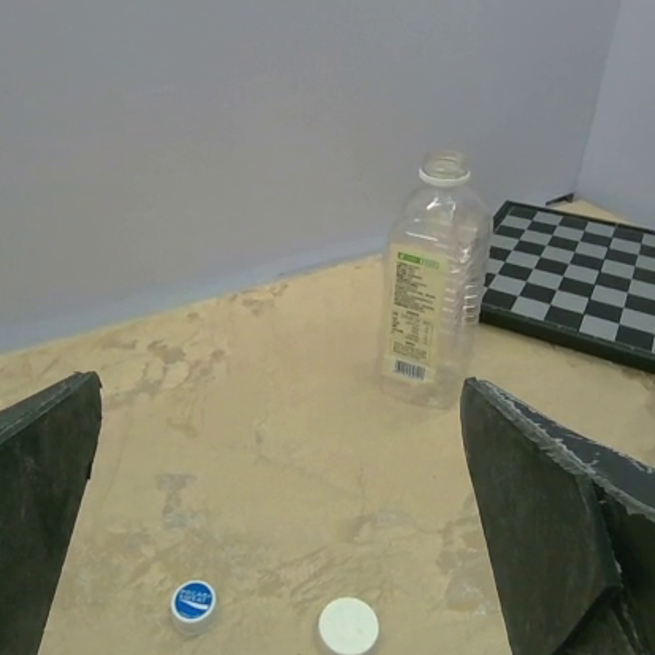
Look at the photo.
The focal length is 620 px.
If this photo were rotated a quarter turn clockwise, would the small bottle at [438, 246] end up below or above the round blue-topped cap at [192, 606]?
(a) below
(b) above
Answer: a
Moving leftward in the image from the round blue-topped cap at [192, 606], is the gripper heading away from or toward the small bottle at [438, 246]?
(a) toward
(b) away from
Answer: b
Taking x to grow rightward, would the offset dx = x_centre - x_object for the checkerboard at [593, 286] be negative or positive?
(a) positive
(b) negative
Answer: b
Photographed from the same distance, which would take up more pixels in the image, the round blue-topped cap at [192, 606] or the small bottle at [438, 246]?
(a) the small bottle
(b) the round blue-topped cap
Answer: a
